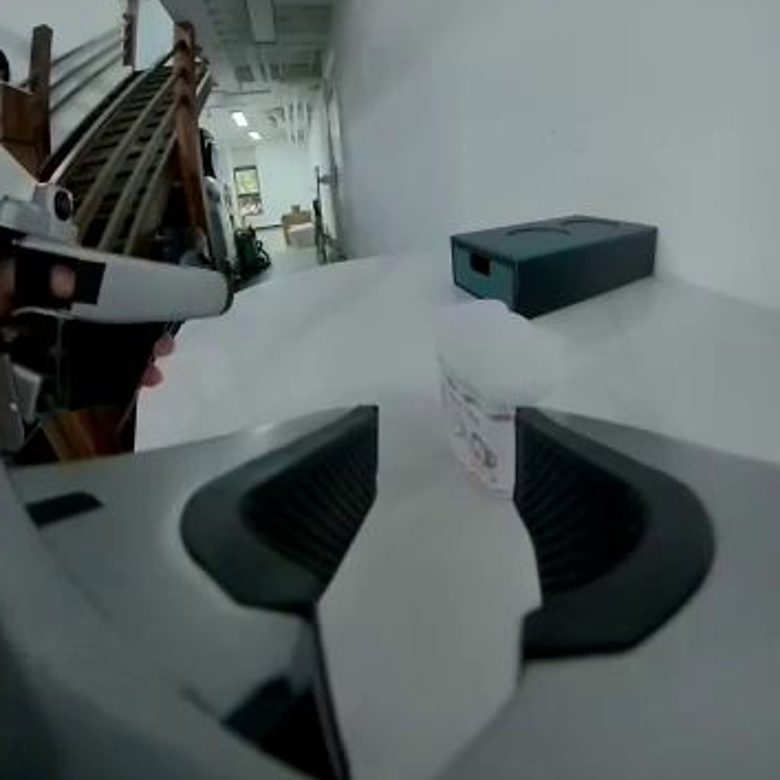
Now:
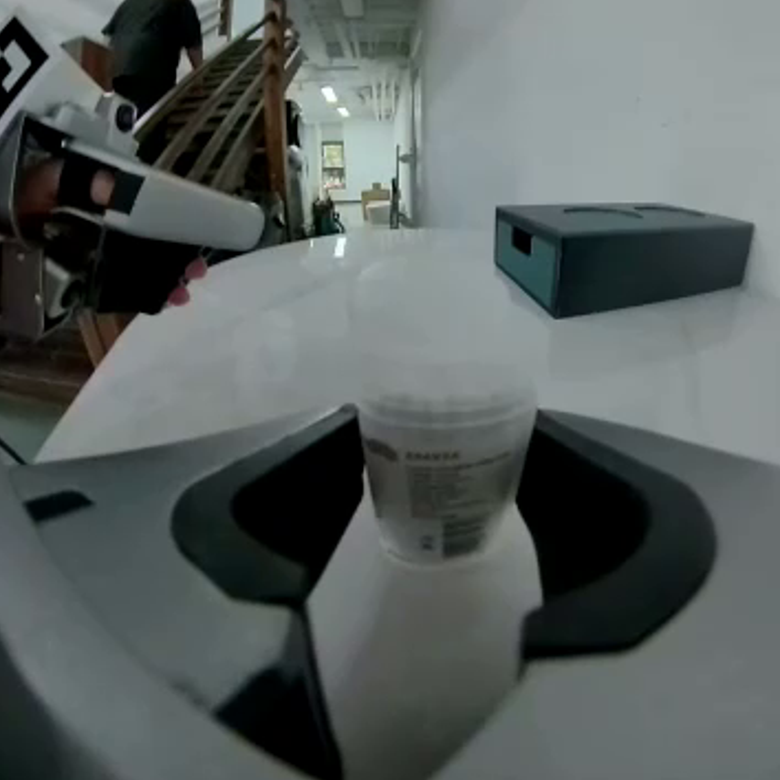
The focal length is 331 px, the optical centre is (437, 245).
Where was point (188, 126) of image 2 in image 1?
[108, 167]
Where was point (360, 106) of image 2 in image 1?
[272, 129]
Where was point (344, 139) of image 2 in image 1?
[257, 163]
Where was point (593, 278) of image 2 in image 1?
[542, 288]
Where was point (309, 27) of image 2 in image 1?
[218, 53]
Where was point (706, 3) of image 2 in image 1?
[610, 49]
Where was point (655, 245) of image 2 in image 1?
[584, 256]
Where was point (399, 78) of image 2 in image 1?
[312, 98]
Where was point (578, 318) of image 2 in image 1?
[533, 320]
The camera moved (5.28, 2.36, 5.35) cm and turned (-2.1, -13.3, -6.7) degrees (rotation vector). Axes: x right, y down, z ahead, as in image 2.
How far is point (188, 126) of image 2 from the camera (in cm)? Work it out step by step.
Match in image 1: (108, 167)
Lens distortion: too large to triangulate
Depth by eye ≈ 121.7 cm
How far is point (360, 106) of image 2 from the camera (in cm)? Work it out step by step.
Match in image 1: (272, 129)
Lens distortion: too large to triangulate
Depth by eye ≈ 350.4 cm
